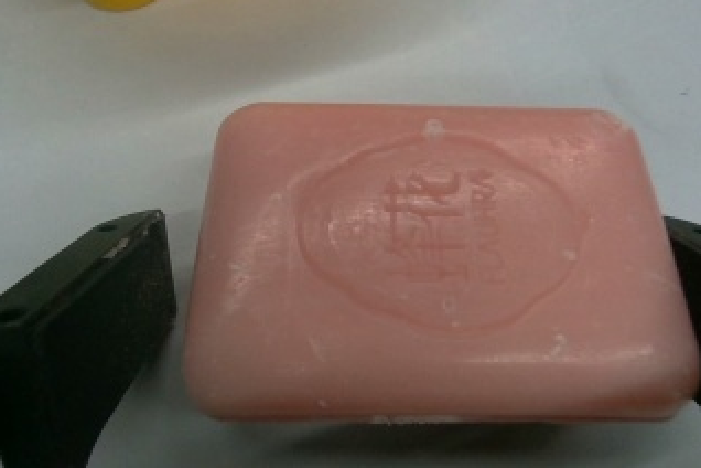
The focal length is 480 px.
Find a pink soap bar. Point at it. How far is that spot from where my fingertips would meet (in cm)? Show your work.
Where the fingertips would meet: at (389, 235), depth: about 11.4 cm
Pink soap bar: at (437, 281), depth: about 6.4 cm
Ahead = object depth - fingertip depth = 6.4 - 11.4 = -5.0 cm
Right of the fingertips: about 0.2 cm
Down from the fingertips: about 0.3 cm
Straight-line distance = sqrt(ahead^2 + right^2 + down^2) = sqrt((-5.0)^2 + 0.2^2 + 0.3^2) = 5.0 cm
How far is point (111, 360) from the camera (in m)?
0.07
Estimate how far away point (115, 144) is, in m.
0.11
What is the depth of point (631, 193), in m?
0.07
